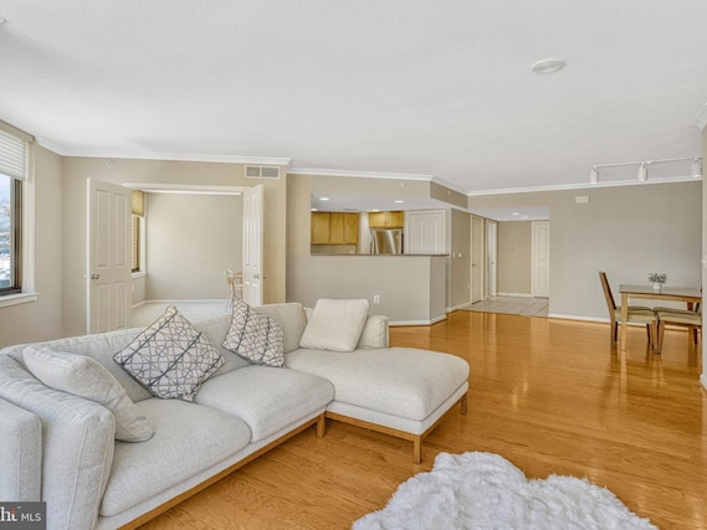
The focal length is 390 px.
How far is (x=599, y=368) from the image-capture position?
13.1 ft

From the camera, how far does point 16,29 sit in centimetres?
224

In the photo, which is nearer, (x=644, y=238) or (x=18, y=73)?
(x=18, y=73)

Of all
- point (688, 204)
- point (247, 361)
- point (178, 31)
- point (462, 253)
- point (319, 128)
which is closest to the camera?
point (178, 31)

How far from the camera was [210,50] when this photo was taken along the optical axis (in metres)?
2.41

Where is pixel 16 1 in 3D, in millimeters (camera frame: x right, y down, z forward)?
(-1686, -1320, 1997)

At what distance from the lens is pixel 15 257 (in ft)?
13.4

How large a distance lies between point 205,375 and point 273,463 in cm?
62

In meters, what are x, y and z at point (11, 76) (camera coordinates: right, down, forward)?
(-2.43, -1.34, 2.84)

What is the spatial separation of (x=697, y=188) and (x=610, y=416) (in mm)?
4982

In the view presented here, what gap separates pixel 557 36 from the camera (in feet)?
7.15

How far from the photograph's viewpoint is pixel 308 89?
9.73ft

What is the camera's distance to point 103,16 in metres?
2.10

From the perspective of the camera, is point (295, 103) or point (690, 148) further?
point (690, 148)

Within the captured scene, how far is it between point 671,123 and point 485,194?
3.88 meters

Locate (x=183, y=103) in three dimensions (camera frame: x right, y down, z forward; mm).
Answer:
(-1397, -1327, 3260)

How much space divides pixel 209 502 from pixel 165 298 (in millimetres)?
7198

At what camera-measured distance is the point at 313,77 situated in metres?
2.76

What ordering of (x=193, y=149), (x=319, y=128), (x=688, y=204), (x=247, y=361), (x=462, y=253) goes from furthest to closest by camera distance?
(x=462, y=253), (x=688, y=204), (x=193, y=149), (x=319, y=128), (x=247, y=361)

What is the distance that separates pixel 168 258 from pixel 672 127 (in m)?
8.26

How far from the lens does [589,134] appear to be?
12.9 ft

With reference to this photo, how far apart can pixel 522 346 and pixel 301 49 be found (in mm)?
4147

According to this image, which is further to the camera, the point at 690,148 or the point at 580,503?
the point at 690,148
